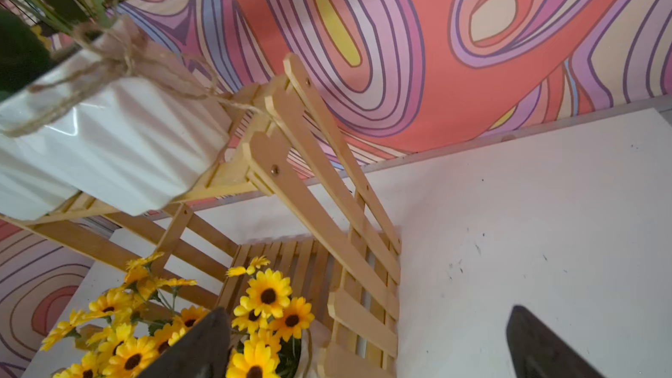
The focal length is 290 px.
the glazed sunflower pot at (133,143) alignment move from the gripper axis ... 13.3 cm left and 2.3 cm up
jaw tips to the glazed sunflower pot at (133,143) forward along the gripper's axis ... 8.2 cm
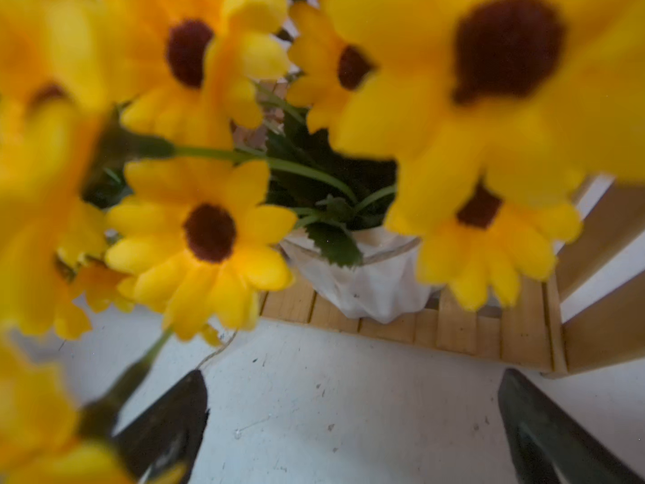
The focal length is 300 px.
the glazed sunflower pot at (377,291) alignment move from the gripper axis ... 0.8 cm right and 0.5 cm up
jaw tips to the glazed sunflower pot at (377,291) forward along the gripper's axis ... 3.6 cm
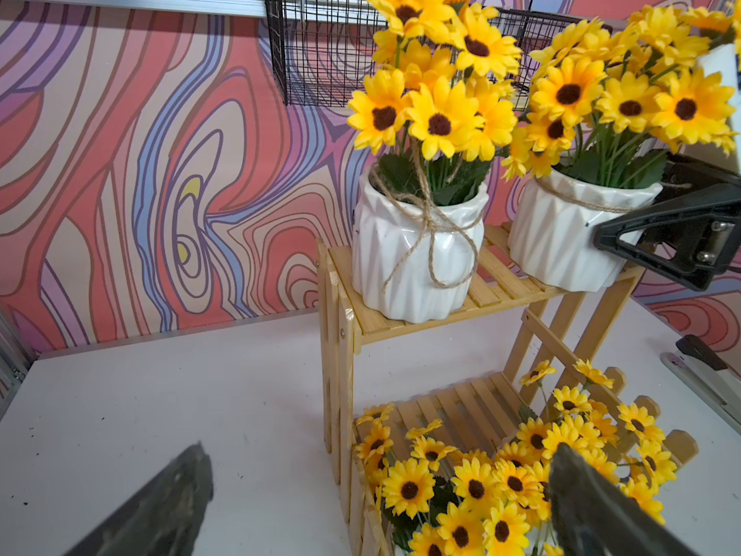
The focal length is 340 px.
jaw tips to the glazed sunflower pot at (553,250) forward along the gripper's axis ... 18.1 cm
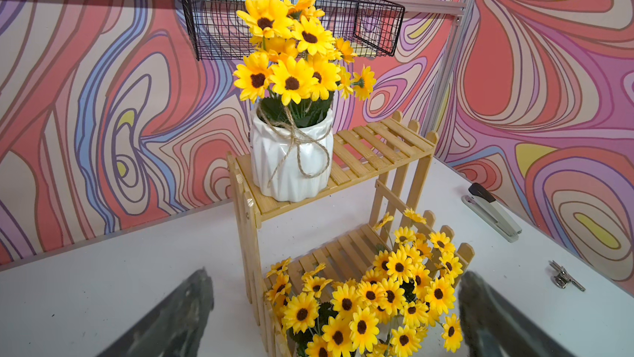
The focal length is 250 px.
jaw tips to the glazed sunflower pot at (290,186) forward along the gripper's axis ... 14.4 cm
